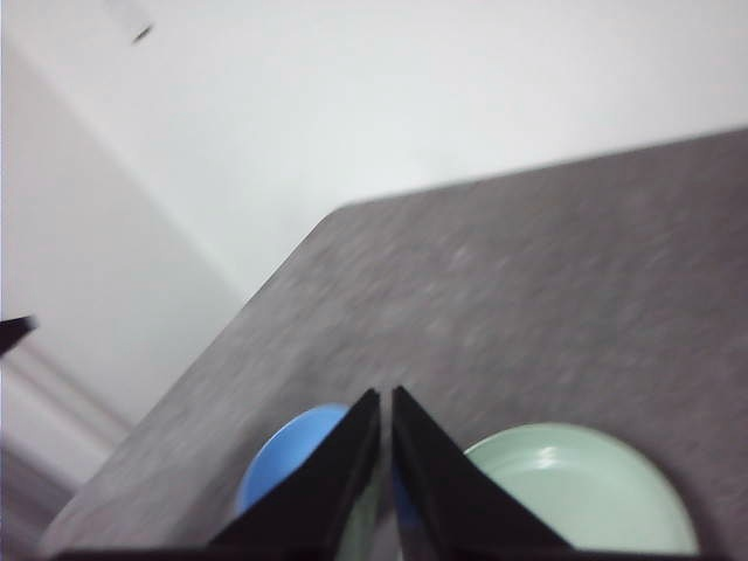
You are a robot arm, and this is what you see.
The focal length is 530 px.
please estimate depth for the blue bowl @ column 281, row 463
Depth: 20.8 inches.
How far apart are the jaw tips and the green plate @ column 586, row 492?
It's 12.7 inches.
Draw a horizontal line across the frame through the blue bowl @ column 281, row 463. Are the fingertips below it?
No.
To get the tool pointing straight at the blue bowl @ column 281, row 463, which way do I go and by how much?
Shift 4.0 inches to the left and 11.5 inches down.
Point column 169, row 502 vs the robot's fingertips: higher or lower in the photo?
In the photo, point column 169, row 502 appears lower than the robot's fingertips.
